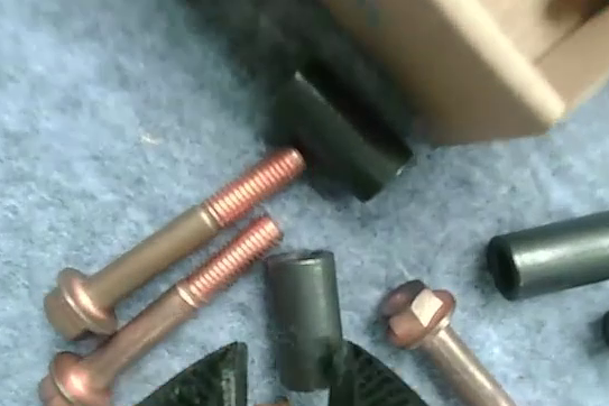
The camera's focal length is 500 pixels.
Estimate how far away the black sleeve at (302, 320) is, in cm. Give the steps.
Actual size ~ 1.7 cm
Edge pixels: (273, 324), (340, 317)
Size in the image = sqrt((340 - 273)**2 + (324 - 317)**2) = 67 px
Distance from the camera = focal length * actual size / size in the image = 500 * 1.7 / 67 = 12.7 cm
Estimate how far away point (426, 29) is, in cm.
9.3
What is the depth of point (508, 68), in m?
0.082
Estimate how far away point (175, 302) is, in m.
0.131
